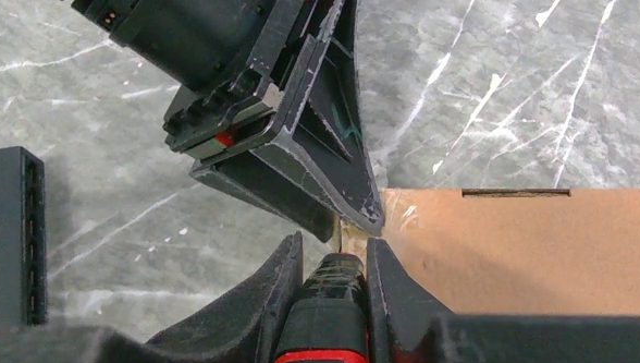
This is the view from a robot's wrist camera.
1. What's the distance from my viewpoint to the surface at 131,358? Measure in centimeters. No need to be exact.
It's roughly 4 cm from the lens.
2. Determine whether the surface at 251,88 or the surface at 69,76 is closer to the camera.
The closer one is the surface at 251,88.
3. Based on this photo, what's the distance between the surface at 447,197 and the surface at 131,358? Measure in centimeters. No need to be exact.
I get 22 cm.
4. Depth estimate for the surface at 156,216, please. Measure in centimeters. No need to be exact.
About 30 cm from the camera.
5. How far do you reckon the surface at 156,216 is from the surface at 591,286? Measure in centimeters. No need to be exact.
25 cm
